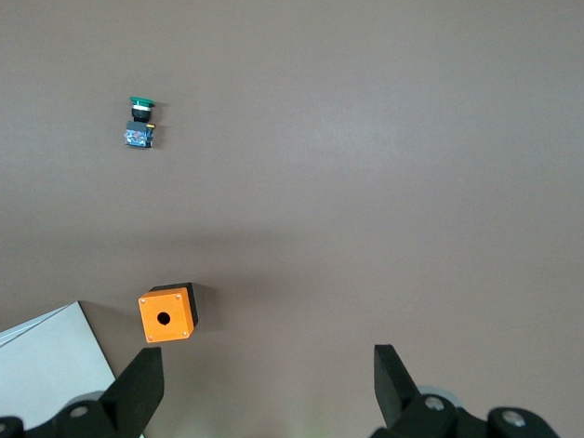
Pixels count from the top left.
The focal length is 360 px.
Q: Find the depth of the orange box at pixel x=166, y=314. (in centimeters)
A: 60.0cm
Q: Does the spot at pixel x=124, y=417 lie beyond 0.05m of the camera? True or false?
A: true
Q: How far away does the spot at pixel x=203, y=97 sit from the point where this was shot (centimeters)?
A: 60.4cm
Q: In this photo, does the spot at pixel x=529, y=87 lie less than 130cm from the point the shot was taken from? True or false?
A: true
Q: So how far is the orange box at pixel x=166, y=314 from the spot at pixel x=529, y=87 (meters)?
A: 0.718m
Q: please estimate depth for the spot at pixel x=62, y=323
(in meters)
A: 0.589m
